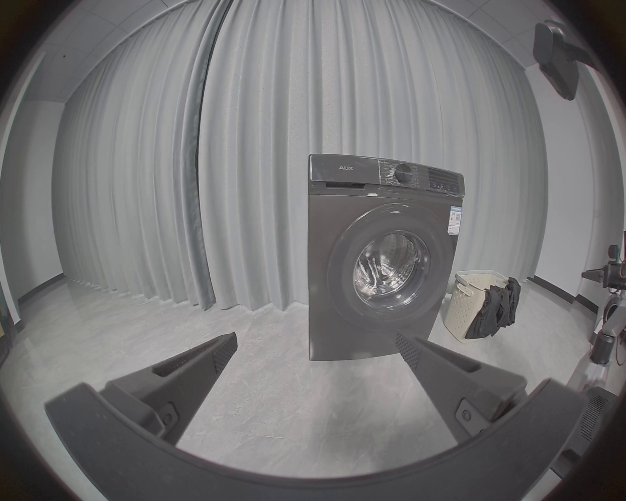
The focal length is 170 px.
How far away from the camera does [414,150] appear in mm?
815

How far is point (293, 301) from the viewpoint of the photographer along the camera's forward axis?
3.820ft

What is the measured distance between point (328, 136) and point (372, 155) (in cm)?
28.7

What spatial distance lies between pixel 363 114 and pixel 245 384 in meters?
1.537

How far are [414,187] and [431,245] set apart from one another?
20.9 cm

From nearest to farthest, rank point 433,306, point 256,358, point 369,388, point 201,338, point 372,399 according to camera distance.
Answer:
point 372,399 → point 369,388 → point 433,306 → point 256,358 → point 201,338

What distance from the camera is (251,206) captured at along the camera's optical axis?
0.934m

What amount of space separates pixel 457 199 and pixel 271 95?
3.393ft

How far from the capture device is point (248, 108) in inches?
30.05

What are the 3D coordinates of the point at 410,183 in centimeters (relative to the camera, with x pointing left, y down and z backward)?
(-31.6, -21.5, -48.2)

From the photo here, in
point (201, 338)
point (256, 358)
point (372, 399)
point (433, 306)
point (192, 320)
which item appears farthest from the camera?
point (192, 320)

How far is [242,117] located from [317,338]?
1.180 meters

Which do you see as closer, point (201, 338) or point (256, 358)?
point (256, 358)

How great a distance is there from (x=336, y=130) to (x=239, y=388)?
1.363m

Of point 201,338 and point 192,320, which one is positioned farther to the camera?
point 192,320

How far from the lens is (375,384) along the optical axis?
0.573 m

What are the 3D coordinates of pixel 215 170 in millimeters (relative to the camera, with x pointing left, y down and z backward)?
(566, -467, -855)

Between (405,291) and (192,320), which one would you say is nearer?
(405,291)

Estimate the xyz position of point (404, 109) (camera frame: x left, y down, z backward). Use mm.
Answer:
(-560, -860, -770)

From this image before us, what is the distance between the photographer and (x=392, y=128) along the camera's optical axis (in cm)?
85.2

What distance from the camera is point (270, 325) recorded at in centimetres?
95.5

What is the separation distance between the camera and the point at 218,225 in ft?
3.106

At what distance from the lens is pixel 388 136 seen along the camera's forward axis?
849 mm
